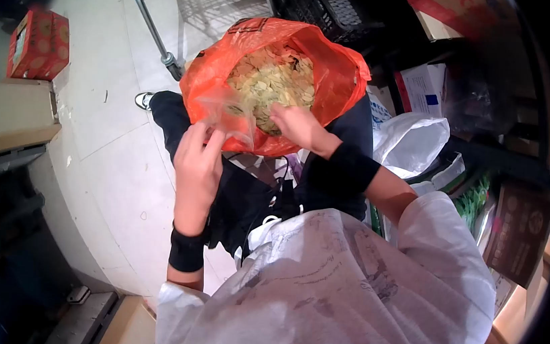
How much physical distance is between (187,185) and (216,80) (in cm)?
28.9

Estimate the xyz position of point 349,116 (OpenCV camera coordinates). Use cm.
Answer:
(19.4, -14.2, 49.5)

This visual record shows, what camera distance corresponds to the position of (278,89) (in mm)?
594

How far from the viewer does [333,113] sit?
514 millimetres

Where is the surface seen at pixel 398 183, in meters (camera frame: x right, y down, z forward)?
(0.238, 0.020, 0.344)

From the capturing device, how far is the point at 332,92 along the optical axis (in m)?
0.53

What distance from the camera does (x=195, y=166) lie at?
0.26 m

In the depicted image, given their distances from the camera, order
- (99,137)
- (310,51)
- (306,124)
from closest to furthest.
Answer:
(306,124) → (310,51) → (99,137)

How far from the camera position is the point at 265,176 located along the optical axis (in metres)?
1.04

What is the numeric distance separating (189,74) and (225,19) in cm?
61.6

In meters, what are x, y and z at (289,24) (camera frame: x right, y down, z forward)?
(0.043, -0.335, 0.384)

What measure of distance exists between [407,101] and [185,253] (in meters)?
1.14

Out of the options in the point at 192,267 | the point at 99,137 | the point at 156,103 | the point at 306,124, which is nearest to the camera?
the point at 192,267

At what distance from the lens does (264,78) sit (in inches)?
22.84

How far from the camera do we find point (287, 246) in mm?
399

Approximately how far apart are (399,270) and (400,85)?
3.244ft

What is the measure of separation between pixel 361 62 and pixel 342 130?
189mm

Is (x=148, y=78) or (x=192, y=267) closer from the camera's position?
(x=192, y=267)

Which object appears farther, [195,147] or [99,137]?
[99,137]

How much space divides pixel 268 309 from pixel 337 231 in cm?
16.8

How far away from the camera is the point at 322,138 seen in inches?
15.93

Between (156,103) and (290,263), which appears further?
(156,103)

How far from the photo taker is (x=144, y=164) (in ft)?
3.21
